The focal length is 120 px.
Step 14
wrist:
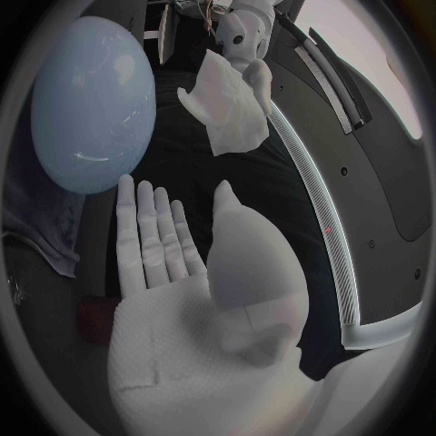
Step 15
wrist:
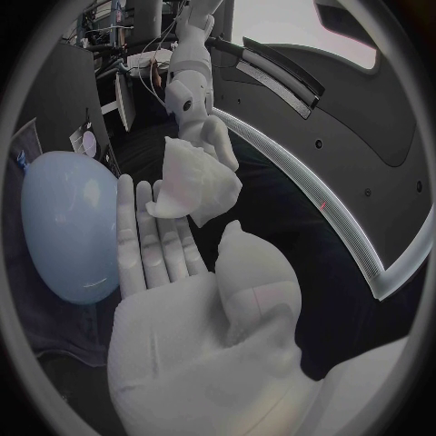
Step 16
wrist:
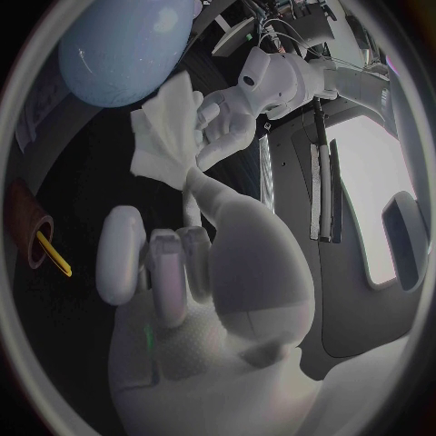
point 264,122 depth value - 231.1 cm
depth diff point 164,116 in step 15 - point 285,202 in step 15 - 92.4 cm
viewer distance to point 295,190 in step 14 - 106.9 cm
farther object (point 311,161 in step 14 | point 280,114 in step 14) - Point 280,114 in step 14
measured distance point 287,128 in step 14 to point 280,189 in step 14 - 85.8 cm
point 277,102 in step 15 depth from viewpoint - 107.8 cm
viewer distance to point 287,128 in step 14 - 127.0 cm
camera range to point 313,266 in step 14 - 81.5 cm
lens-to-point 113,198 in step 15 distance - 12.0 cm
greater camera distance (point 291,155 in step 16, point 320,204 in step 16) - Point 291,155 in step 16
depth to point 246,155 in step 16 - 156.9 cm
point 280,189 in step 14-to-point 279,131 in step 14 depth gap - 37.9 cm
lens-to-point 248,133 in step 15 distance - 158.2 cm
